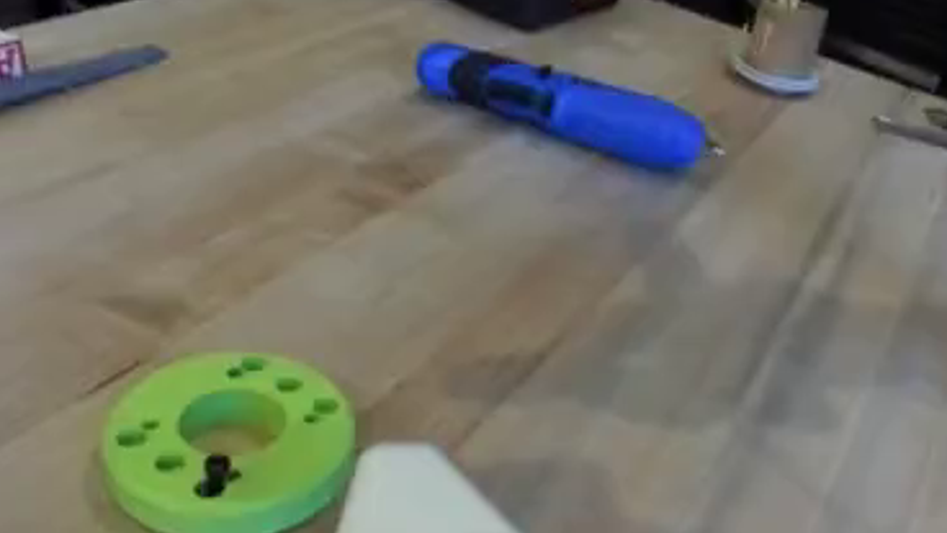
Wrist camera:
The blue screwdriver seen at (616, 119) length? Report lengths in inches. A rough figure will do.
8
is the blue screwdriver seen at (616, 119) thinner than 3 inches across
yep
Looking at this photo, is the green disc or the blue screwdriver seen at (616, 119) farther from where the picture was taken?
blue screwdriver
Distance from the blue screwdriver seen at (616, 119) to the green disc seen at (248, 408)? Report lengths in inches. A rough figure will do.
13
